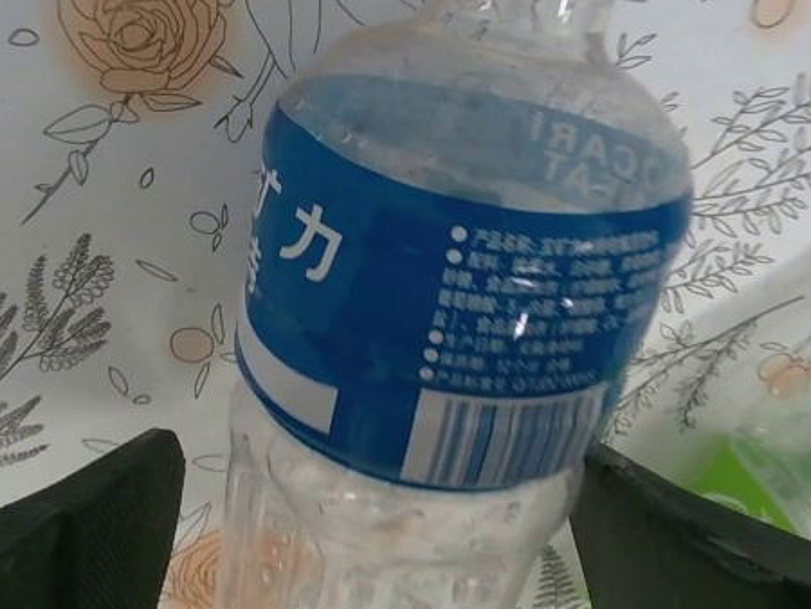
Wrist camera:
<question>Would pulling the green-tinted bottle at (750,474) to the right bring it closer to the centre of the photo?</question>
<answer>no</answer>
<question>Suppose a tracker confused the two and placed the blue-labelled bottle at (462,323) at the green-tinted bottle at (750,474)'s location. In the image, is its error toward the right or left?</question>
<answer>right</answer>
